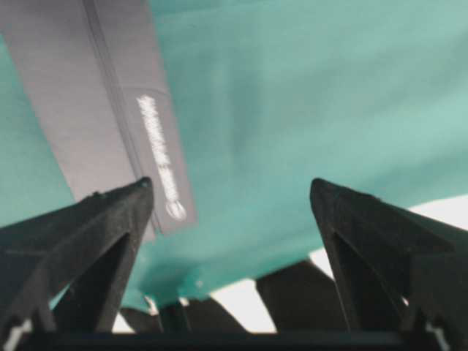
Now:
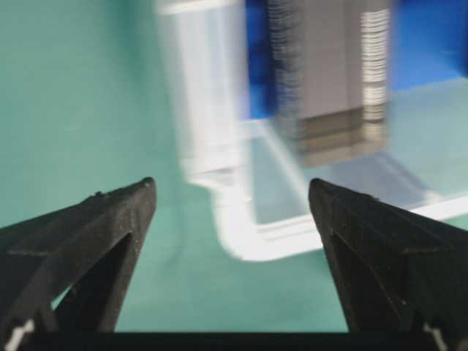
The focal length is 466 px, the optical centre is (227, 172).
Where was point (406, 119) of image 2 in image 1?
out of view
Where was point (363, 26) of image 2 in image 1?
out of view
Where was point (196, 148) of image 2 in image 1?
out of view
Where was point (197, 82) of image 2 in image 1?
out of view
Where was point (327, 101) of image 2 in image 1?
out of view
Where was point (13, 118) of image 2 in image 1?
out of view
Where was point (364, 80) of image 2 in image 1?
out of view
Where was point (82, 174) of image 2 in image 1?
out of view
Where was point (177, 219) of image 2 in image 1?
out of view
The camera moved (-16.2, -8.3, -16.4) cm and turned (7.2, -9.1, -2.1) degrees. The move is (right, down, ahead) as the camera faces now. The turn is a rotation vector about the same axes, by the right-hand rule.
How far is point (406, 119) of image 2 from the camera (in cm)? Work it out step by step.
In image 1: out of view, so can't triangulate
Estimated depth ~ 40.2 cm
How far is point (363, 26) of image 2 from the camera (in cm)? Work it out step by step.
In image 1: out of view, so can't triangulate
Estimated depth ~ 24.5 cm
